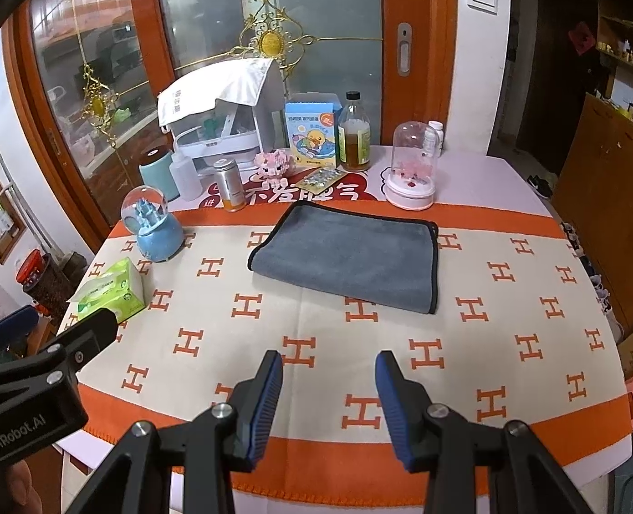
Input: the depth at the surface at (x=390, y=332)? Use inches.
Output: about 14.3 in
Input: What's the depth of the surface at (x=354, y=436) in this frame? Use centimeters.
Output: about 27.2 cm
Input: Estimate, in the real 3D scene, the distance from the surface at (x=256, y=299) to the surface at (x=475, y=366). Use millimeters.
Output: about 336 mm
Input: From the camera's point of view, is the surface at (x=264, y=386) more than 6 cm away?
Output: yep
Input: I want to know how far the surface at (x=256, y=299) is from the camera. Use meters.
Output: about 0.422 m
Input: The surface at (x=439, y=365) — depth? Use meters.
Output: about 0.320 m
